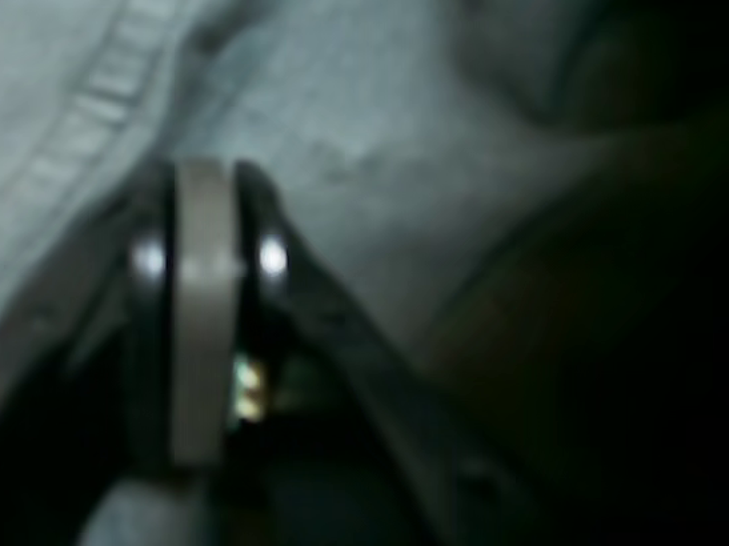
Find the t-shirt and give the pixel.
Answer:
(335,32)

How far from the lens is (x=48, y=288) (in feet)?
0.28

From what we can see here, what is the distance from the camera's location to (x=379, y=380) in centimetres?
7.9

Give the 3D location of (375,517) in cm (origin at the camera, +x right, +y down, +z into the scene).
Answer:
(0.1, 2.3, 7.2)

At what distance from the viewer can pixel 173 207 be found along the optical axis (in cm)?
9.8

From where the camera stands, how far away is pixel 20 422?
65mm

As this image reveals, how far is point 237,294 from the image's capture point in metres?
0.10

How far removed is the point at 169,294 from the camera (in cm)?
9.4

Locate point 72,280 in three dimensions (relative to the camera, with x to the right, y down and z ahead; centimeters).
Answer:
(-3.8, 0.1, 8.9)

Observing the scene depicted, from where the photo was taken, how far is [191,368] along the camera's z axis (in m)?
0.10

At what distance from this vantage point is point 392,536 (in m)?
0.07
